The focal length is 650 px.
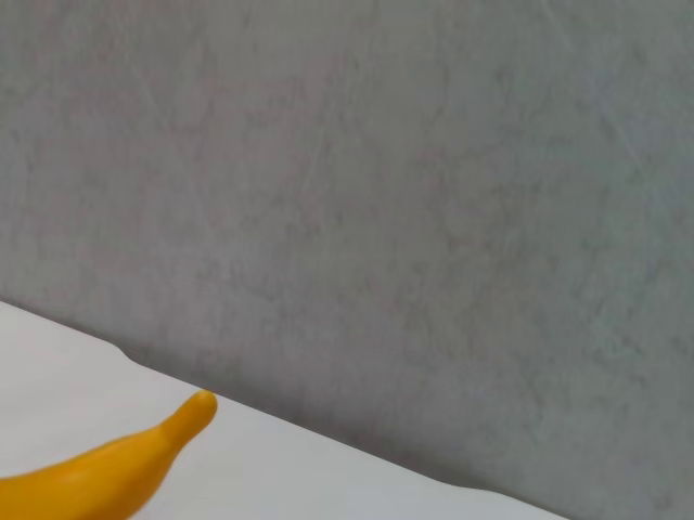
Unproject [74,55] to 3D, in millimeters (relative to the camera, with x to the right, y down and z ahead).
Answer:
(-298, -219, 706)

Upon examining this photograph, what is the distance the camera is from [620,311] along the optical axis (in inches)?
20.30

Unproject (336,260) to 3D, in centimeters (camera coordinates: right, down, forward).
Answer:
(-1.6, -0.1, 60.5)

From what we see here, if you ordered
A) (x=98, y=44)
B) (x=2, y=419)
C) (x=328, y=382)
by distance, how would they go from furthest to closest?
1. (x=98, y=44)
2. (x=328, y=382)
3. (x=2, y=419)

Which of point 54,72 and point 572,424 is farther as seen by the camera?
point 54,72

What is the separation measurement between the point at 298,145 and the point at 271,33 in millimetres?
109

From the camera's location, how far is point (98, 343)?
68.0cm

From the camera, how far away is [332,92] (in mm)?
598

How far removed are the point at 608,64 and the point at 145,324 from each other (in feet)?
1.64

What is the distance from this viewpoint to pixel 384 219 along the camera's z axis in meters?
0.58

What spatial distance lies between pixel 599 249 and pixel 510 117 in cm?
12.8

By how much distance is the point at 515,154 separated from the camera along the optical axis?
540mm

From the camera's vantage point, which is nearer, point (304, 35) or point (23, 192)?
point (304, 35)

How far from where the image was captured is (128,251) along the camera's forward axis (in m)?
0.69

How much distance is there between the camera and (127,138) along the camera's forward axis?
686mm

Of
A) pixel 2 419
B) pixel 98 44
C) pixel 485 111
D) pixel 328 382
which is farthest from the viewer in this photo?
pixel 98 44

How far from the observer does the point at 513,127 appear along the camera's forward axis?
0.54 meters

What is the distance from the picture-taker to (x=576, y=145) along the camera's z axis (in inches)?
20.52

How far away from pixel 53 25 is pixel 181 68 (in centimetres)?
17.5

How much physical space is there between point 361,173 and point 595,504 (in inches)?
13.33

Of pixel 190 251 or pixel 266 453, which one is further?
pixel 190 251

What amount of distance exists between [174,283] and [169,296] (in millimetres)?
15

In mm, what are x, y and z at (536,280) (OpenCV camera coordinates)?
(149, 15, 538)
